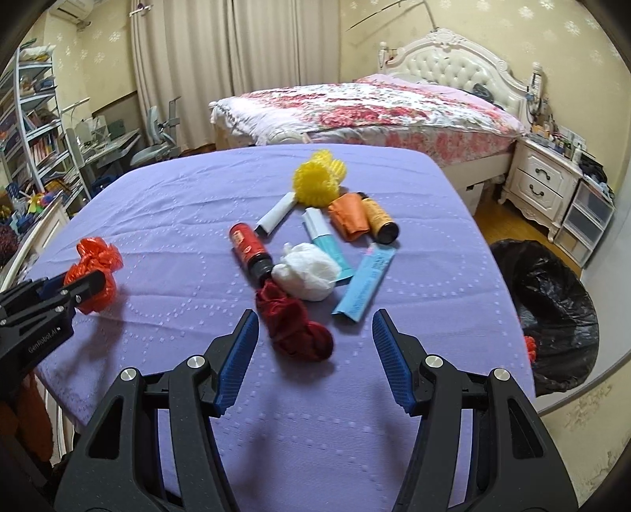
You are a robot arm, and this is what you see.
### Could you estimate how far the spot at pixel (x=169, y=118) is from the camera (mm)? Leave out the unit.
1699

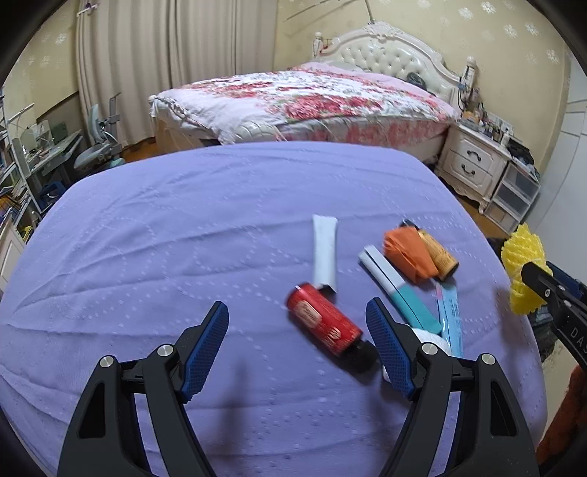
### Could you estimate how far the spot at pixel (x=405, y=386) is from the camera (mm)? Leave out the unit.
60

